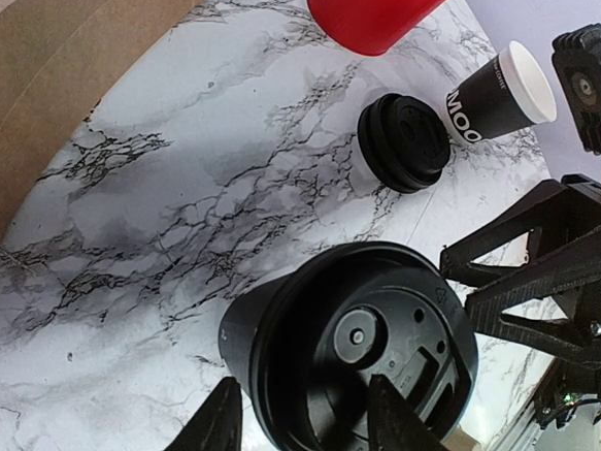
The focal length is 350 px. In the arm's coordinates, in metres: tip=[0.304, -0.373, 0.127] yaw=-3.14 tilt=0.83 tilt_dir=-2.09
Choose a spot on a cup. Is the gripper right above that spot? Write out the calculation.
Cup: pixel (506, 97)
Where the gripper would land: (304, 391)
Gap right in the image ≈ 0.233 m
Gap up in the image ≈ 0.197 m
Image right, in the arm's axes = (cos(yaw), sin(yaw)) = (cos(-3.14), sin(-3.14)) = (-1.000, -0.002)
Image up, in the arm's axes = (-sin(yaw), cos(yaw)) = (0.002, -1.000)
Move = gap right * image right + gap up * image up = 0.233 * (-1.000, -0.002) + 0.197 * (0.002, -1.000) = (-0.233, -0.197) m
Goal = tip + move = (0.304, -0.373) + (-0.233, -0.197) = (0.071, -0.570) m
Distance to move = sqrt((-0.233)^2 + (-0.197)^2) = 0.305 m
Lined up (within 0.02 m)? 0.305 >= 0.02, so no
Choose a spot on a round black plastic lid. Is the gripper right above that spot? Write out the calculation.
Round black plastic lid: pixel (403, 138)
Where the gripper would land: (304, 391)
Gap right in the image ≈ 0.135 m
Gap up in the image ≈ 0.149 m
Image right, in the arm's axes = (cos(yaw), sin(yaw)) = (cos(-3.14), sin(-3.14)) = (-1.000, -0.002)
Image up, in the arm's axes = (-sin(yaw), cos(yaw)) = (0.002, -1.000)
Move = gap right * image right + gap up * image up = 0.135 * (-1.000, -0.002) + 0.149 * (0.002, -1.000) = (-0.135, -0.149) m
Goal = tip + move = (0.304, -0.373) + (-0.135, -0.149) = (0.169, -0.522) m
Distance to move = sqrt((-0.135)^2 + (-0.149)^2) = 0.201 m
Lined up (within 0.02 m)? 0.201 >= 0.02, so no
